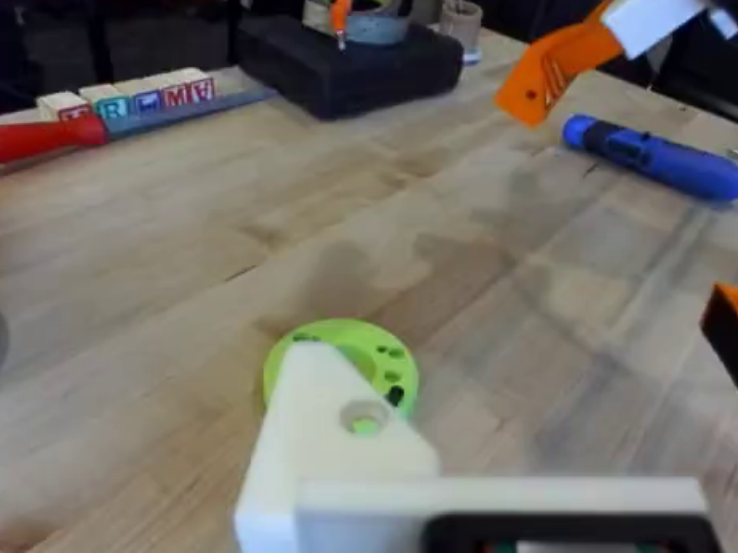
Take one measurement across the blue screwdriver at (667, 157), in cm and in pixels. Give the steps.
True size: about 4.4 cm
Edge pixels: (660, 182), (672, 142)
Size in pixels = sqrt((672 - 660)^2 + (182 - 142)^2) = 42 px
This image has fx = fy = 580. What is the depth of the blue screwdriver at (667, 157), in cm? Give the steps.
Depth = focal length * true size / size in pixels = 580 * 4.4 / 42 = 60.8 cm
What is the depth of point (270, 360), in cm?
33.9
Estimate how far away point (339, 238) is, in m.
0.470
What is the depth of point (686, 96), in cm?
175.0
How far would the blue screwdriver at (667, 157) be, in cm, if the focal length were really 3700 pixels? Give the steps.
Depth = focal length * true size / size in pixels = 3700 * 4.4 / 42 = 387.6 cm
